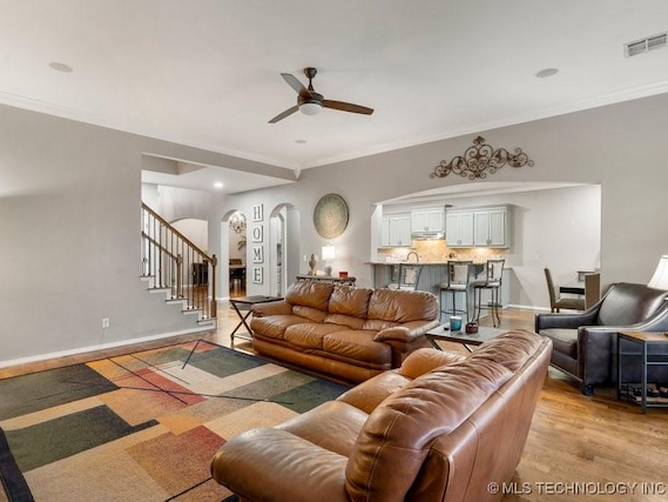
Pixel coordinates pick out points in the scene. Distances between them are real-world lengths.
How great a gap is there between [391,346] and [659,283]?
2294 mm

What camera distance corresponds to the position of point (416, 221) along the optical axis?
9.52 meters

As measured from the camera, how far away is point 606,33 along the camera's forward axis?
295 cm

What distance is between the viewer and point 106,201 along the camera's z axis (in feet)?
15.6

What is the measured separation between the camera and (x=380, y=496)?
950 millimetres

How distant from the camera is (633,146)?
404 cm

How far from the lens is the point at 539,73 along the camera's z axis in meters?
3.61

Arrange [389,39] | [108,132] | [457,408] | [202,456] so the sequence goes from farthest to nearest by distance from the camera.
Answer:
[108,132], [389,39], [202,456], [457,408]

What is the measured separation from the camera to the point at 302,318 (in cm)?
449

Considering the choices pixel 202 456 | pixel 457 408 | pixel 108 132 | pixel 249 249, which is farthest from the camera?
pixel 249 249

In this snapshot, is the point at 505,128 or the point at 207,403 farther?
the point at 505,128

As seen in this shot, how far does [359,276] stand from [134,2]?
4890 mm

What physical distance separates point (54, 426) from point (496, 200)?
8795mm

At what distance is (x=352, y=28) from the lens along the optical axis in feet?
9.33

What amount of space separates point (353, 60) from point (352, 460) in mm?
3234

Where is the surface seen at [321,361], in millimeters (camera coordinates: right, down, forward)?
(-133, 1103, 3689)

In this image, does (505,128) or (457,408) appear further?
(505,128)

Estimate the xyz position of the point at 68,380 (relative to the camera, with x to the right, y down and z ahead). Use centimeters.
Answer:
(-261, 127, 358)

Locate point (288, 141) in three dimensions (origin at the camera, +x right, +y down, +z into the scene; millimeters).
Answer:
(-729, -1724, 5818)

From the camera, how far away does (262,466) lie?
1271 mm

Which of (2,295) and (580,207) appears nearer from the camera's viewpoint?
(2,295)

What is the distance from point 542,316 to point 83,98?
222 inches

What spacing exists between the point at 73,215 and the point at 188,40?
282 centimetres
